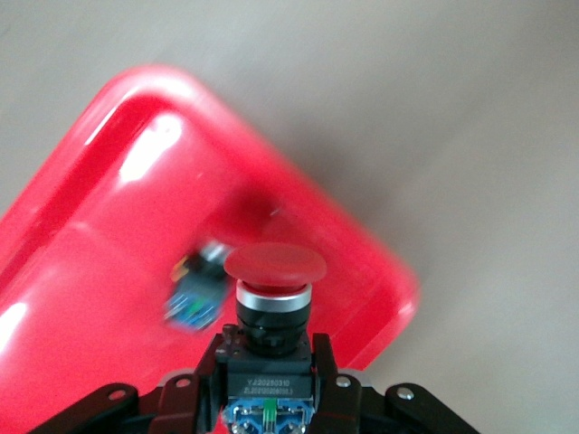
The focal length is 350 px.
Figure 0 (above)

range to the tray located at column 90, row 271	25.4 centimeters
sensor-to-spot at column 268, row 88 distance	23.8 centimeters
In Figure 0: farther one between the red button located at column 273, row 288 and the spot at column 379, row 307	the spot at column 379, row 307
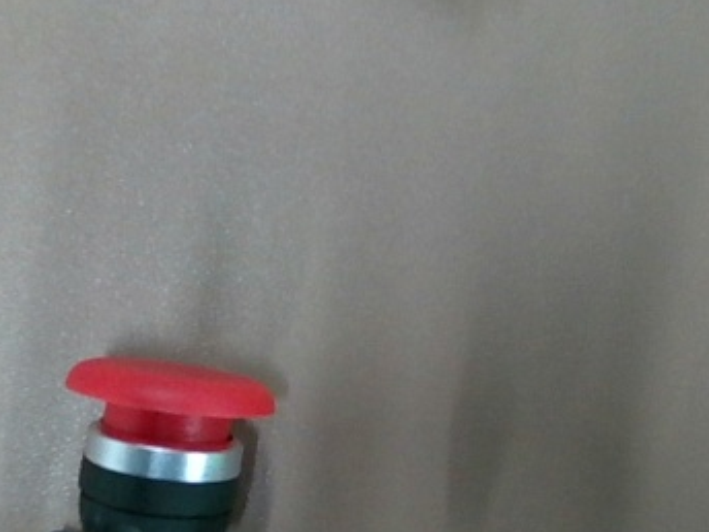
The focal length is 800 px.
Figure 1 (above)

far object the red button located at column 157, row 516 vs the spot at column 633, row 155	the spot at column 633, row 155
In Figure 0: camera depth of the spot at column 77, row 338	26.7 centimeters
